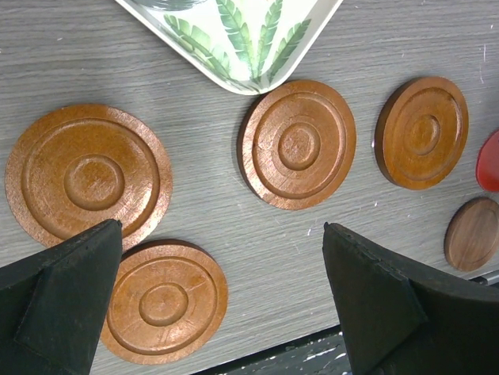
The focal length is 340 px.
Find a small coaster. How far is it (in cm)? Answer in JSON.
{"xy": [421, 125], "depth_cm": 32.9}
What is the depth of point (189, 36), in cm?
24.2
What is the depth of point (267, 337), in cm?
33.7
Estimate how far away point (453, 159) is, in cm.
35.0
